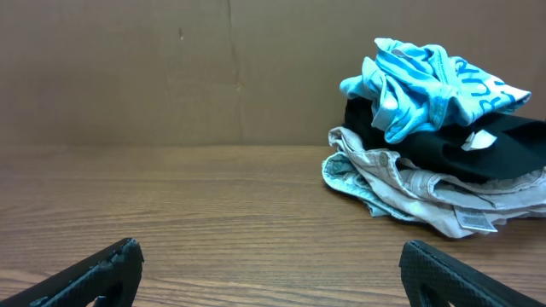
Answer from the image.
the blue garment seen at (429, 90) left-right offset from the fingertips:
Right 181 mm.
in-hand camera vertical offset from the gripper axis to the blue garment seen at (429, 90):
Up 4 mm.
